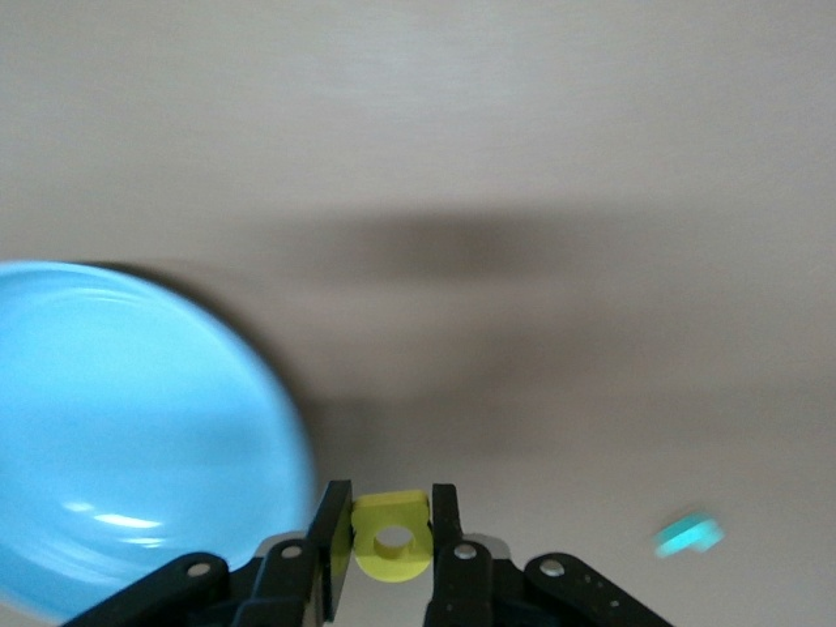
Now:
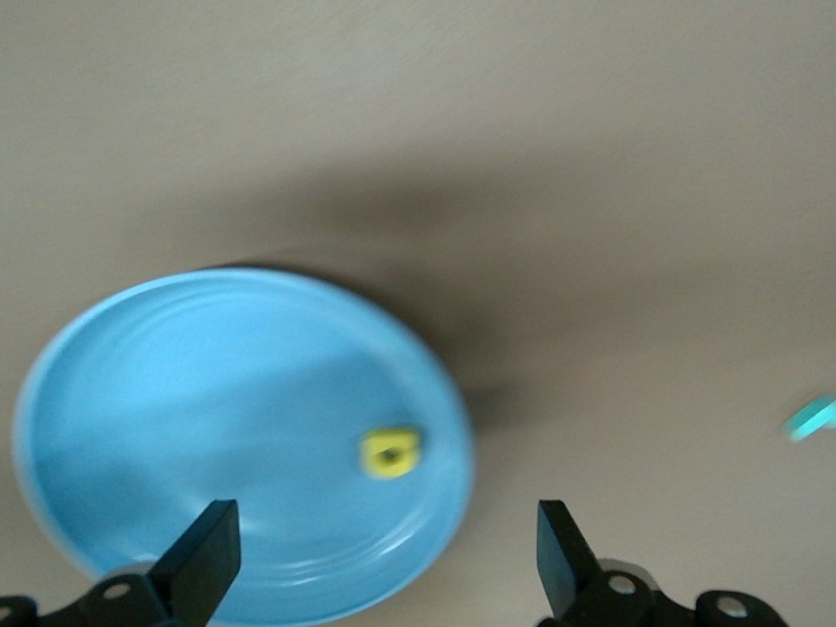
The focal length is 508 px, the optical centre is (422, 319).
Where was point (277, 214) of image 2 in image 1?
[173, 225]
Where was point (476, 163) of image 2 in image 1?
[366, 212]
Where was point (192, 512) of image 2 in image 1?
[55, 492]
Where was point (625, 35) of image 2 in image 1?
[523, 117]
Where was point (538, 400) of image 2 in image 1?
[406, 454]
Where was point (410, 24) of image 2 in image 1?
[317, 72]
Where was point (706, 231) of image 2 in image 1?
[591, 320]
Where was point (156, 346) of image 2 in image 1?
[41, 326]
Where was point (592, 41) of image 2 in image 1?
[490, 117]
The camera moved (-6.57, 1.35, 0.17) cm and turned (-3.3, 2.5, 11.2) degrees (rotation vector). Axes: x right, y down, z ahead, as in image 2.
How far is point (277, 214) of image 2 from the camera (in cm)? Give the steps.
Same point in image 1: (173, 225)
Lens distortion: small
Corrected for the turn = (173, 225) rotated by (3.3, -2.5, -11.2) degrees = (125, 246)
Parallax in x = 125 - 277 = -152 px
Pixels from centre = 125 - 422 = -297 px
Depth = (focal length * move right - pixels from centre * move ahead) / parallax = (508 * (-6.57) - (-297) * 0.17) / (-152) = (-3337.56 - (-50.49)) / (-152) = -3287.07 / (-152) = 21.6 cm
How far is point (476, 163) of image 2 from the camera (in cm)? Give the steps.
Same point in image 1: (366, 212)
Lens distortion: small
Corrected for the turn = (366, 212) rotated by (3.3, -2.5, -11.2) degrees = (320, 196)
Parallax in x = 320 - 476 = -156 px
Pixels from centre = 320 - 422 = -102 px
Depth = (focal length * move right - pixels from centre * move ahead) / parallax = (508 * (-6.57) - (-102) * 0.17) / (-156) = (-3337.56 - (-17.34)) / (-156) = -3320.22 / (-156) = 21.3 cm
